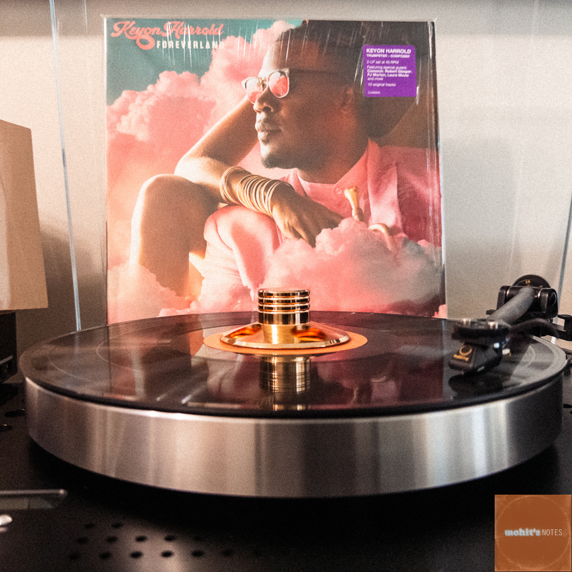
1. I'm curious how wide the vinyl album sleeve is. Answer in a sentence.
My estimate is 318 millimeters.
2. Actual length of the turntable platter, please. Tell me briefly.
Around 294 millimeters long.
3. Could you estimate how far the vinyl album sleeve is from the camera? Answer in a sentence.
I'd say 813 millimeters.
